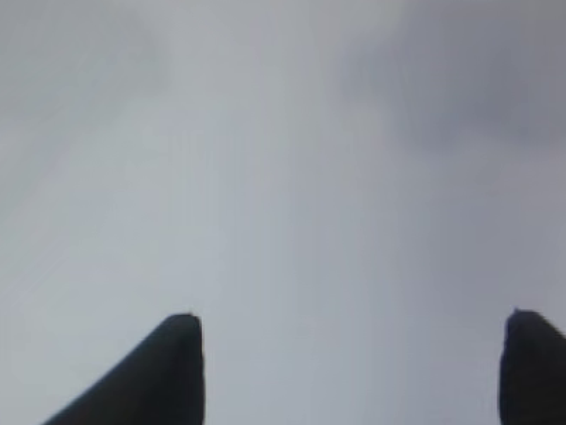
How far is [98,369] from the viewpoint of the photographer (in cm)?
27.4

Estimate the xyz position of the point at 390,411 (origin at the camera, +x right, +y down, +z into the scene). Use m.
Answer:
(0.043, 0.079, 0.279)

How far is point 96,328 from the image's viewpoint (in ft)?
0.892

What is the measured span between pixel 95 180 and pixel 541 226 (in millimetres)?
174

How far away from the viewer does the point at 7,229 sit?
0.267 m

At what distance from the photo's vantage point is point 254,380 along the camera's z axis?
10.85 inches

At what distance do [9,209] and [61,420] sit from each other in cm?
19.4

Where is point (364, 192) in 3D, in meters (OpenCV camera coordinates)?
(0.032, -0.008, 0.268)

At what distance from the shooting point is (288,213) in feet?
0.881

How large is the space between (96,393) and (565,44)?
0.234 meters

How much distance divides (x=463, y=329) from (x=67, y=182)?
0.163 meters

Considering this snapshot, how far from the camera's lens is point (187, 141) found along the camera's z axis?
0.265 meters

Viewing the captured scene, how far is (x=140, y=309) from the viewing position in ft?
0.891

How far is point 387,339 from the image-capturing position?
0.275 meters

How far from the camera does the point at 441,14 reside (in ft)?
0.858

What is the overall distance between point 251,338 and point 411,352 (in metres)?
0.063

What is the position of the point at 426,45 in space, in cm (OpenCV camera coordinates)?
(5.6, -6.4, 26.3)

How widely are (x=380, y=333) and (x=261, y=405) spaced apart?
0.054m
